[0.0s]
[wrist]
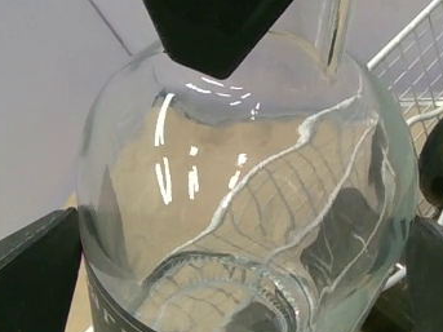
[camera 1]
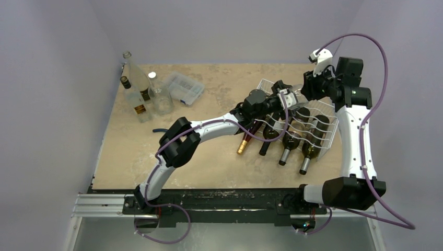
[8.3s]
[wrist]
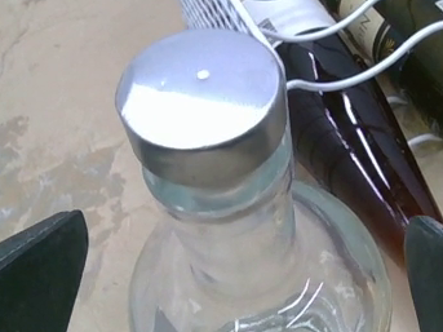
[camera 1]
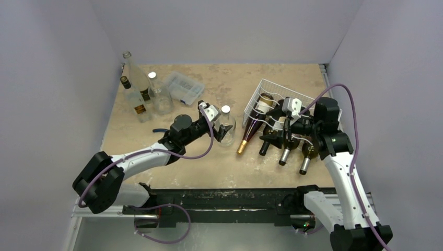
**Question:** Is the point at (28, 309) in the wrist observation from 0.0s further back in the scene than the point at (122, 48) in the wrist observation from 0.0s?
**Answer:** no

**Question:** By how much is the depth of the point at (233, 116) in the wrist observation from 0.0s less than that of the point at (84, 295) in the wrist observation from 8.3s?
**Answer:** 229 mm

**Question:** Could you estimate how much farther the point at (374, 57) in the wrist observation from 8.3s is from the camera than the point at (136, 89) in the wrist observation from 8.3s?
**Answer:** about 262 mm

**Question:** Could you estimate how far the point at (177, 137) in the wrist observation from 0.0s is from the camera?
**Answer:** about 130 mm

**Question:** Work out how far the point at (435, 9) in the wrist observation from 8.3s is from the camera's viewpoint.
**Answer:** about 333 mm

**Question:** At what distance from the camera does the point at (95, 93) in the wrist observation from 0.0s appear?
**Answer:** about 647 mm

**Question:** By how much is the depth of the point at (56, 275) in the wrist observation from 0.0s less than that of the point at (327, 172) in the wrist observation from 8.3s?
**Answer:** 188 mm

